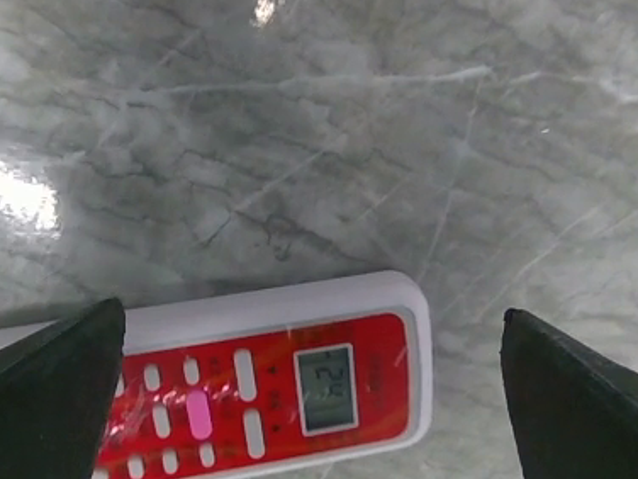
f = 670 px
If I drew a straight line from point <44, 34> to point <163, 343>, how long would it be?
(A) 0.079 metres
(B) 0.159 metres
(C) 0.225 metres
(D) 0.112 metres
(A) 0.079 metres
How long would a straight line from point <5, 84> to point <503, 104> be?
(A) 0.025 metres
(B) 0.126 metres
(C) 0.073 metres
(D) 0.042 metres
(B) 0.126 metres
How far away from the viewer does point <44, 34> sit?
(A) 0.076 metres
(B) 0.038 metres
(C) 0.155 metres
(C) 0.155 metres
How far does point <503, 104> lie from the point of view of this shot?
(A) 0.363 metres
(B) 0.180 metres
(B) 0.180 metres
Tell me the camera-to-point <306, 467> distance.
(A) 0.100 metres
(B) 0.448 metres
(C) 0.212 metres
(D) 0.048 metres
(C) 0.212 metres
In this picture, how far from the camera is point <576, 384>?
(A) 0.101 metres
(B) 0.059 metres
(A) 0.101 metres
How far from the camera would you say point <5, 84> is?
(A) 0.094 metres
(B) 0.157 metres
(B) 0.157 metres
